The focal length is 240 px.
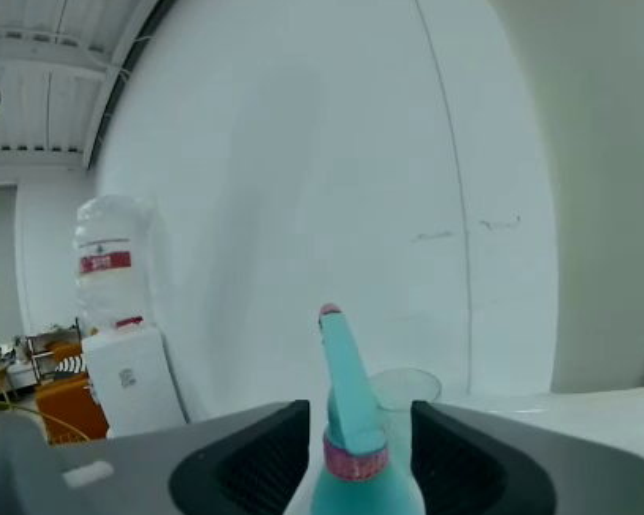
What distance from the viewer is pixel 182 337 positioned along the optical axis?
0.692 metres

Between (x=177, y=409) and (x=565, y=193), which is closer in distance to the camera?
(x=565, y=193)

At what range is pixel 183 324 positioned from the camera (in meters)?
0.674

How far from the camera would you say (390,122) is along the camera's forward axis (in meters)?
0.275

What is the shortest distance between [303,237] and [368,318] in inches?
6.07

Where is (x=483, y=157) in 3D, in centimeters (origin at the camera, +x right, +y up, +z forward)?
(16.9, 11.3, 21.3)

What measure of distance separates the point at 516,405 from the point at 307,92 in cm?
52.0

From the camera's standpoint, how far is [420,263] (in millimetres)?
261

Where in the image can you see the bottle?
(366, 514)

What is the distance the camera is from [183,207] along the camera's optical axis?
2.030 ft

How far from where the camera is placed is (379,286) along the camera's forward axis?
294 mm

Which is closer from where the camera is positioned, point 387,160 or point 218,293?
point 387,160

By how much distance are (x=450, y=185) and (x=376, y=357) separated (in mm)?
238

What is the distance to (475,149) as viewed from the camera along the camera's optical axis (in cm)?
21.8

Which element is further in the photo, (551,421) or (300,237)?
(300,237)

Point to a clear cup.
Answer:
(406, 390)

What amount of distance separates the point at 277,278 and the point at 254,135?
0.270 meters

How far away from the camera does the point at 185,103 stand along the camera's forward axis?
0.632 meters

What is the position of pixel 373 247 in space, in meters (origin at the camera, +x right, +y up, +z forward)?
(0.064, 0.014, 0.297)
